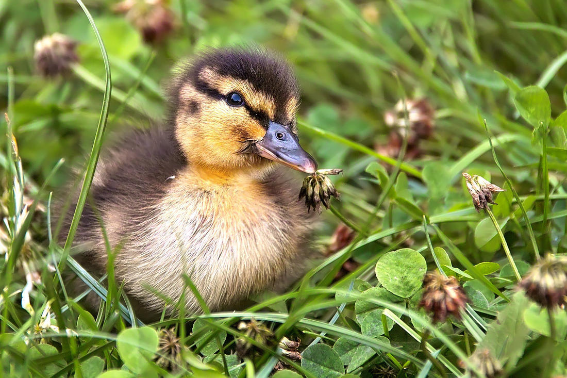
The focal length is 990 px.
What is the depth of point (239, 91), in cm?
29.3
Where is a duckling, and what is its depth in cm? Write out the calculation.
Position in the image: (205, 189)
Opposite edges: (140, 314), (278, 57)
Apparent size = √((278 - 140)² + (314 - 57)²) = 292 px
Actual size ≈ 8.7 cm
Depth = focal length × actual size / apparent size = 990 × 8.7 / 292 = 29.5 cm
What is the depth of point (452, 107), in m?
0.387
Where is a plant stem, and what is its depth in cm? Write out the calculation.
Position in the image: (515, 195)
Opposite edges: (484, 119), (539, 257)
Apparent size = √((539 - 484)² + (257 - 119)²) = 149 px
Actual size ≈ 4.2 cm
Depth = focal length × actual size / apparent size = 990 × 4.2 / 149 = 27.9 cm
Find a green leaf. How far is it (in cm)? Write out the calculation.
Position in the image: (508, 332)
Opposite edges: (500, 361), (520, 292)
Apparent size = √((520 - 500)² + (361 - 292)²) = 72 px
Actual size ≈ 1.8 cm
Depth = focal length × actual size / apparent size = 990 × 1.8 / 72 = 24.8 cm
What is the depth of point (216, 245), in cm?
28.8
